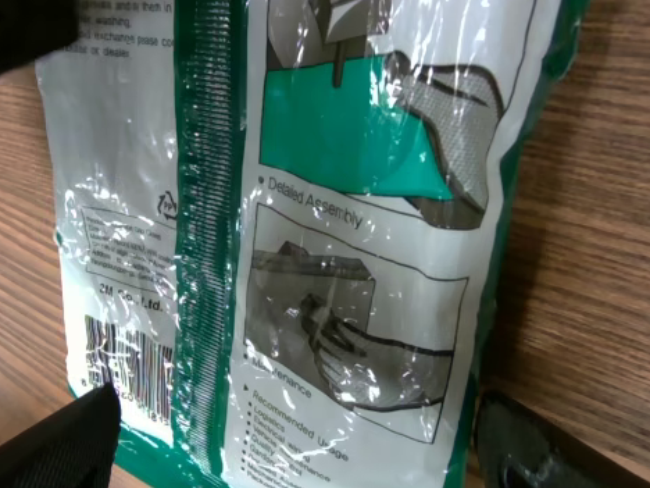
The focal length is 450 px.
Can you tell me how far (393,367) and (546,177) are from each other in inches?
1.79

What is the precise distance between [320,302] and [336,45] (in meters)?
0.049

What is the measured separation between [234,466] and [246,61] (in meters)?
0.106

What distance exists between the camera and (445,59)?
71mm

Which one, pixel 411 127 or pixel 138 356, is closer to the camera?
pixel 411 127

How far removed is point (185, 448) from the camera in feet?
0.441

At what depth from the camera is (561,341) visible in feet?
0.302

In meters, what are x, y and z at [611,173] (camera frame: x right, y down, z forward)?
(0.049, -0.012, 0.079)

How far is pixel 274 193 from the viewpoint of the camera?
0.302 ft

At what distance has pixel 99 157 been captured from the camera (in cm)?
12.1

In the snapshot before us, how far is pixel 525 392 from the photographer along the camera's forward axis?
99 millimetres

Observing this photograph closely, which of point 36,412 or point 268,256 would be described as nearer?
point 268,256

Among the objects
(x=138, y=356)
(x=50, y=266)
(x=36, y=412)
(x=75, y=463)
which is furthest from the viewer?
(x=36, y=412)

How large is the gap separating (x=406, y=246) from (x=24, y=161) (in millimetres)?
152

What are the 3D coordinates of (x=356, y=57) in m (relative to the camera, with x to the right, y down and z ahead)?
(0.005, -0.031, 0.076)

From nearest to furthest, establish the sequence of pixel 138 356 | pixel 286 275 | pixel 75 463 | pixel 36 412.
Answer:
1. pixel 75 463
2. pixel 286 275
3. pixel 138 356
4. pixel 36 412

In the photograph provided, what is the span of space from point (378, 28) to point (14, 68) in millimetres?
86

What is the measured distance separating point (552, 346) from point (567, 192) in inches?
1.24

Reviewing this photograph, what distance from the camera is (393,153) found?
0.077m

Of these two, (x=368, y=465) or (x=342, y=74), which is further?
(x=368, y=465)

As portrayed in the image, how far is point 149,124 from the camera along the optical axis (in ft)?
0.360

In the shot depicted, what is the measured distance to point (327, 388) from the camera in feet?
0.323

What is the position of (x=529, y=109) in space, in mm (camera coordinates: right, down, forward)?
(32, -21, 73)
